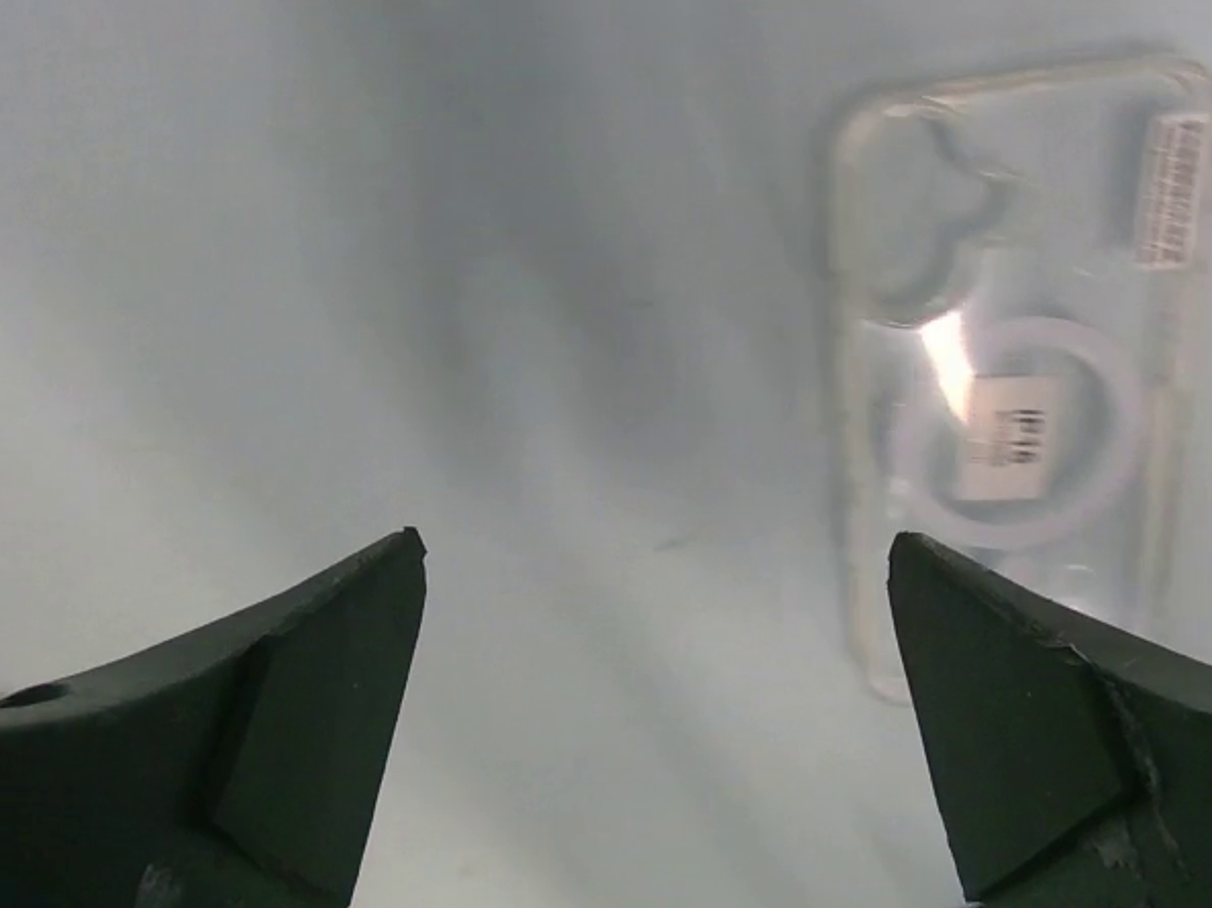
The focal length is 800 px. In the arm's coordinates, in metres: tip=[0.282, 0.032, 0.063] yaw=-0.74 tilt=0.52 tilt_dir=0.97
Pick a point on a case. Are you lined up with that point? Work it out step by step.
Case: at (1023, 215)
Going straight down, the gripper lands at: (674, 455)
Gap right in the image: about 0.075 m
Gap up in the image: about 0.056 m
Image right, in the arm's axes = (cos(yaw), sin(yaw)) = (cos(-0.74), sin(-0.74)) = (0.738, -0.674)
Image up, in the arm's axes = (-sin(yaw), cos(yaw)) = (0.674, 0.738)
Move = gap right * image right + gap up * image up = 0.075 * (0.738, -0.674) + 0.056 * (0.674, 0.738) = (0.093, -0.009) m
New position = tip + move = (0.282, 0.032) + (0.093, -0.009) = (0.375, 0.023) m
Length of the move = sqrt(0.093^2 + (-0.009)^2) = 0.093 m
Lined up (within 0.02 m)? 0.093 >= 0.02, so no
